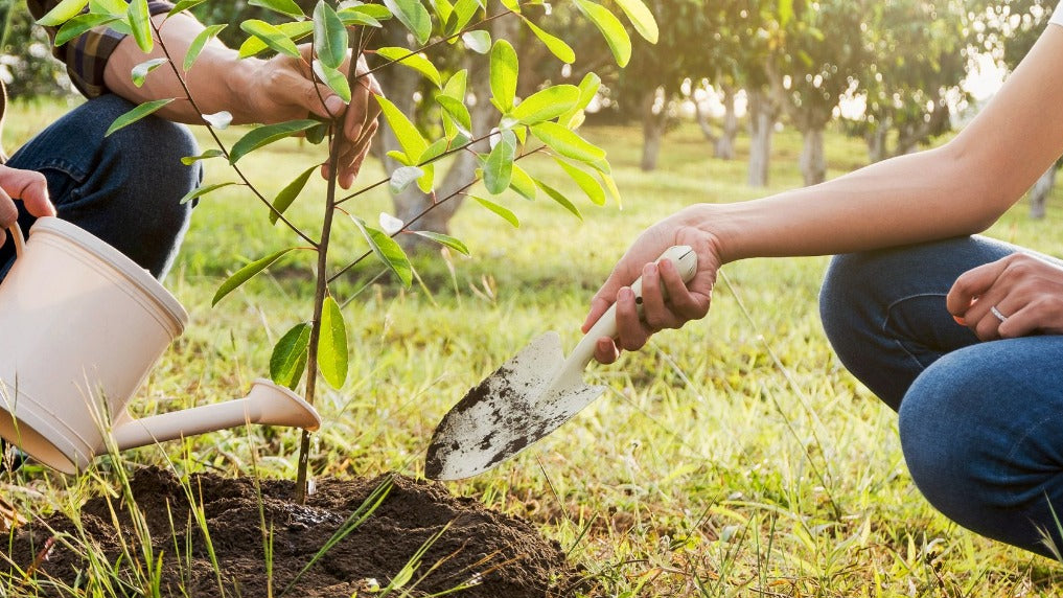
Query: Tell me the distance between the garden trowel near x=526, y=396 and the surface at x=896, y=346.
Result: My estimate is 0.37m.
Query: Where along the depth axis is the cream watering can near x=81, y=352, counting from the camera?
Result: 1.17m from the camera.
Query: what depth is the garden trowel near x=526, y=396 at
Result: Looks like 1.33m.
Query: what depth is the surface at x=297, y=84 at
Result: Roughly 1.28m.
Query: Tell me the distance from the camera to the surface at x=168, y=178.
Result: It's roughly 1.46m from the lens.
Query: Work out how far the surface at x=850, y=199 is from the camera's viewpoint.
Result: 1.34m from the camera.
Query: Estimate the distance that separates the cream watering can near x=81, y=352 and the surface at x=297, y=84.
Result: Somewhere around 0.30m.
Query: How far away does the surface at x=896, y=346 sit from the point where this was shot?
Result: Approximately 1.41m.
